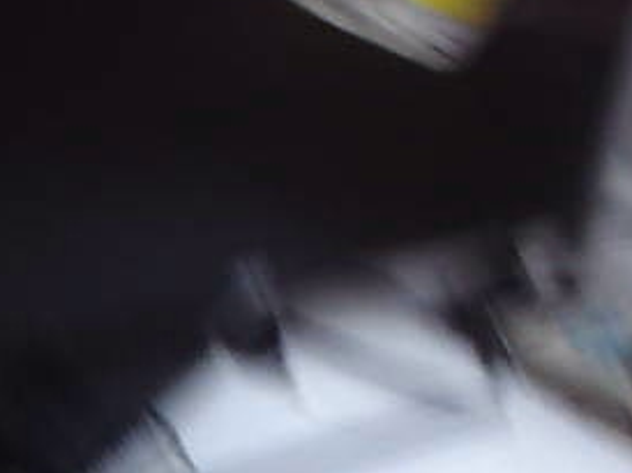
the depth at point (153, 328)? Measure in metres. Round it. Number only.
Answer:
0.48
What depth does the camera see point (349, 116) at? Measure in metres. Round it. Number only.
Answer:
0.50
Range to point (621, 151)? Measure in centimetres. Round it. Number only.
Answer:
88
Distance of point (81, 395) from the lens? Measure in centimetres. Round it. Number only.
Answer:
49
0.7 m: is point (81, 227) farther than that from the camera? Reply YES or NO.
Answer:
NO
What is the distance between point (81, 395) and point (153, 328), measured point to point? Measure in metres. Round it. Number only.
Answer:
0.05
